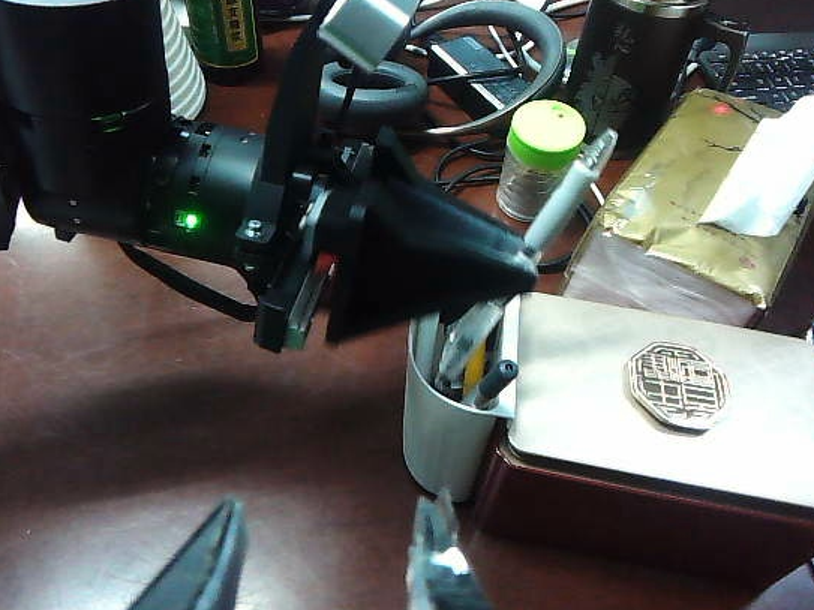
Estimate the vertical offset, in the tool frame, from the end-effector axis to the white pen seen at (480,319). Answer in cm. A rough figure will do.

down: 10 cm

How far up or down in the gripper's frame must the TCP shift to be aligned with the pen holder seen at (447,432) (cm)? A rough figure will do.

down: 16 cm

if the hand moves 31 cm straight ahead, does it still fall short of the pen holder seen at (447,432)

no

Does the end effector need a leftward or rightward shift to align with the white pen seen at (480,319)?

right

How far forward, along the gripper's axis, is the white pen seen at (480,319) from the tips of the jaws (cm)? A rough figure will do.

~18 cm

